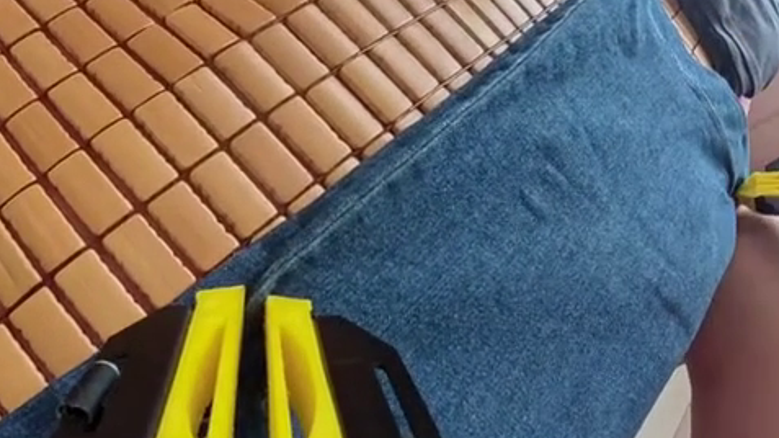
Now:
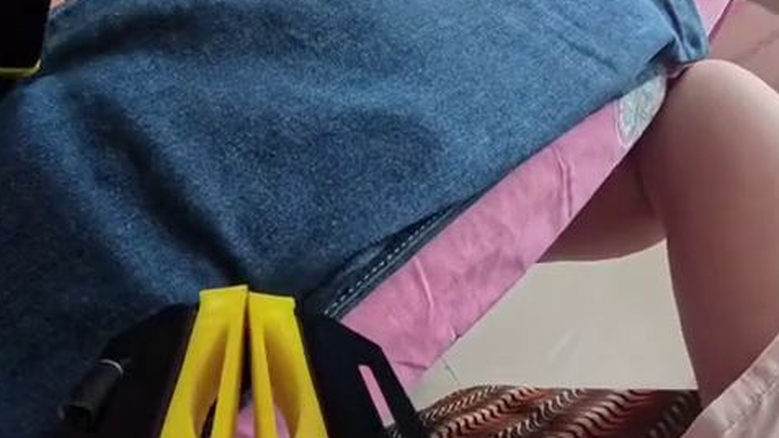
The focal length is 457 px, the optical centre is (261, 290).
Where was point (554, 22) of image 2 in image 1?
[645, 270]
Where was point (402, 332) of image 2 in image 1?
out of view
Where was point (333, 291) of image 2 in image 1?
out of view
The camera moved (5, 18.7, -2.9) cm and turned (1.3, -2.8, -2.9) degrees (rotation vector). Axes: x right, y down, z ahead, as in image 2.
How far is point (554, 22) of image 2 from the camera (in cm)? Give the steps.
In image 1: (645, 270)
Lens distortion: too large to triangulate
Depth ≈ 24.3 cm
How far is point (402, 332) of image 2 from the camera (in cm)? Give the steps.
In image 1: out of view, so can't triangulate
Depth ≈ 21.2 cm
